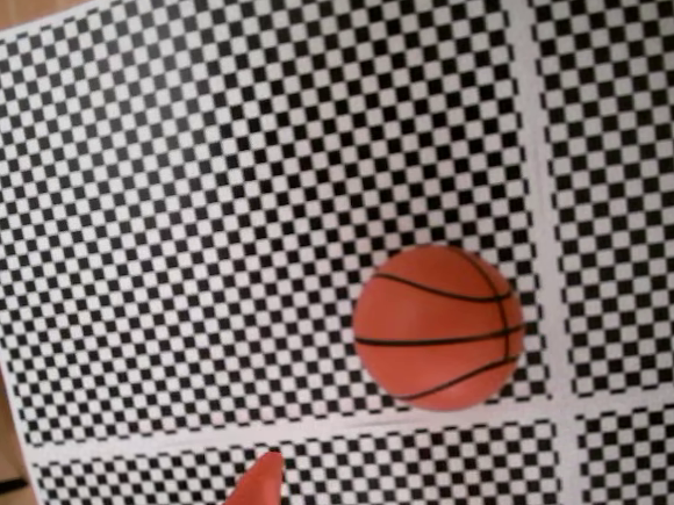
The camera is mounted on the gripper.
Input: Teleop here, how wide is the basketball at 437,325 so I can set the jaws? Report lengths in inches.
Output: Something like 2.3 in.
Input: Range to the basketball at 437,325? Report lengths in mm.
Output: 130 mm, roughly.
